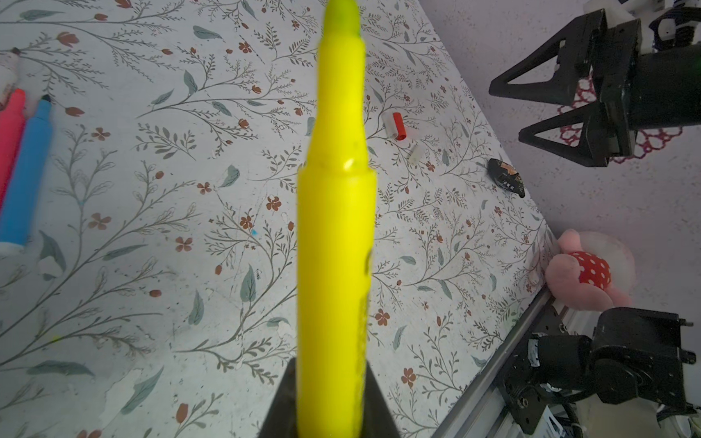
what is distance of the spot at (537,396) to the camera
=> I'd estimate 38.9cm.
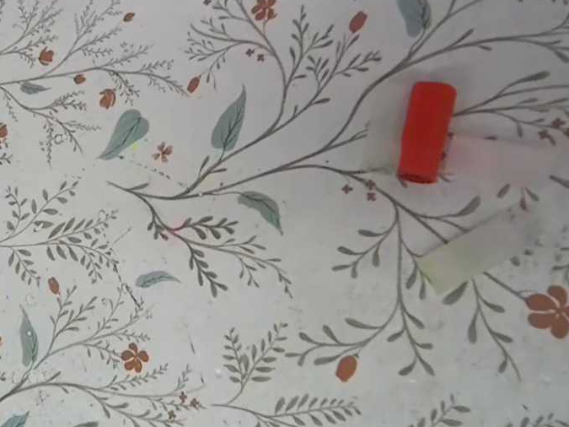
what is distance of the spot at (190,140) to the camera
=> I'd estimate 29.7cm.
